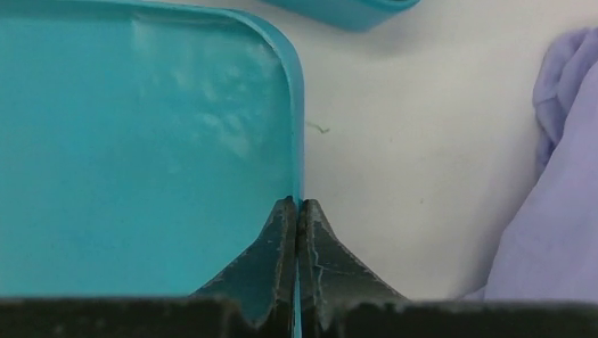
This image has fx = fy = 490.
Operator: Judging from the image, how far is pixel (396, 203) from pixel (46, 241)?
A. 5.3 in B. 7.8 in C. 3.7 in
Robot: B
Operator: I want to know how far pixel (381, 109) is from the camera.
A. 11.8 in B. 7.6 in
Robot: A
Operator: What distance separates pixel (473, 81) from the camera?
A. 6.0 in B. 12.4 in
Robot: B
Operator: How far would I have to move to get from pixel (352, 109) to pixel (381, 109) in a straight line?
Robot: 0.7 in
